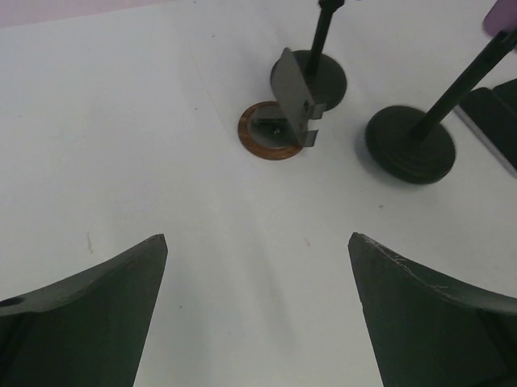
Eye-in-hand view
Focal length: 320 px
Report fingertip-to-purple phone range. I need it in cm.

Approx. 27.5 cm

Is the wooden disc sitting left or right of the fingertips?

Right

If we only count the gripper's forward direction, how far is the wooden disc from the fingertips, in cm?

Approx. 21.5 cm

